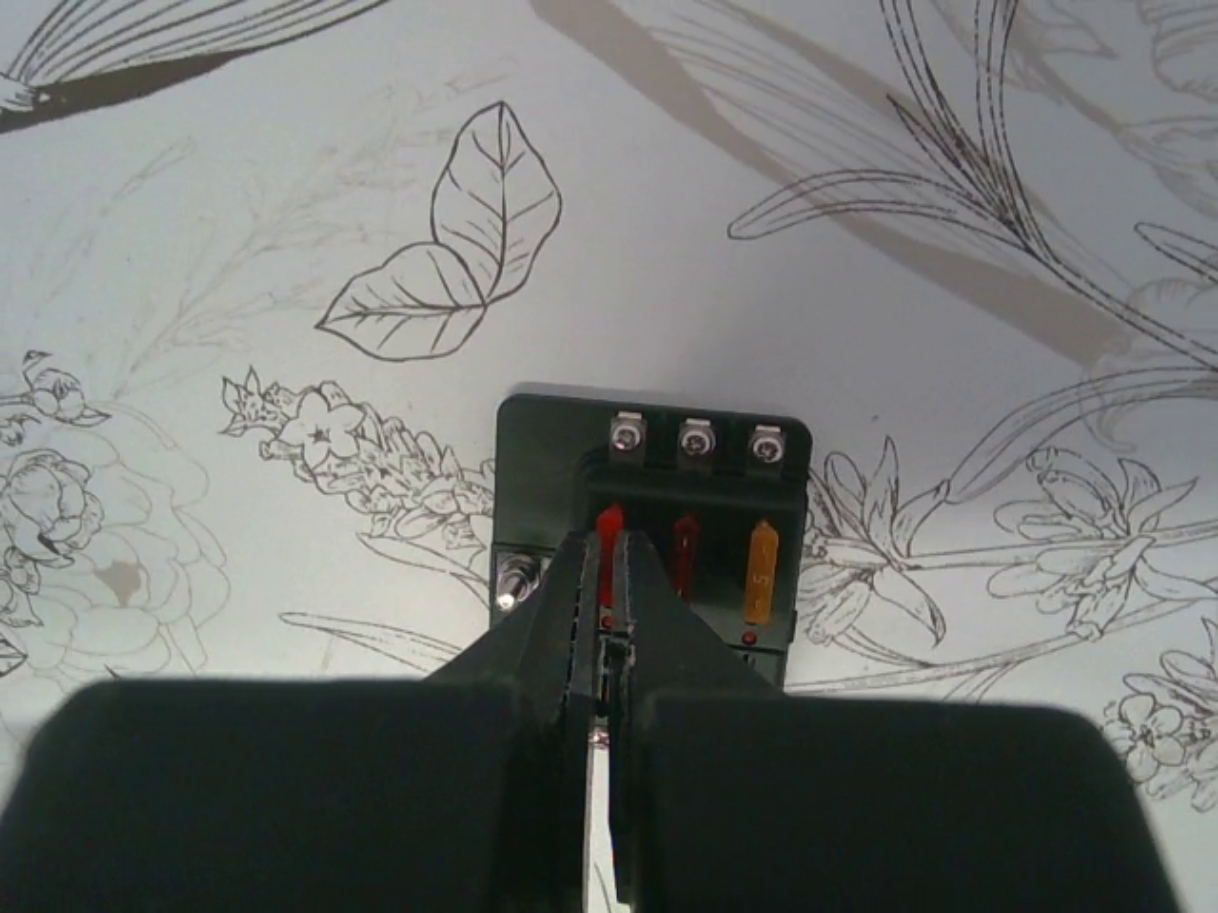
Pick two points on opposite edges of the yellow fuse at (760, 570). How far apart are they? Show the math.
Real span: about 2.2 cm
Edges: (754, 623), (766, 523)
Span in the image = sqrt((766 - 754)^2 + (623 - 523)^2) = 101 px
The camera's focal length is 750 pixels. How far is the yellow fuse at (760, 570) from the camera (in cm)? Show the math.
Distance = focal length * real span / span in the image = 750 * 2.2 / 101 = 16.3 cm
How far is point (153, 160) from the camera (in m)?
0.17
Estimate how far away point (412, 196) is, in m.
0.17
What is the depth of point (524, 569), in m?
0.17
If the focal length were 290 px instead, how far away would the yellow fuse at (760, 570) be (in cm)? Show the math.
Distance = focal length * real span / span in the image = 290 * 2.2 / 101 = 6.3 cm
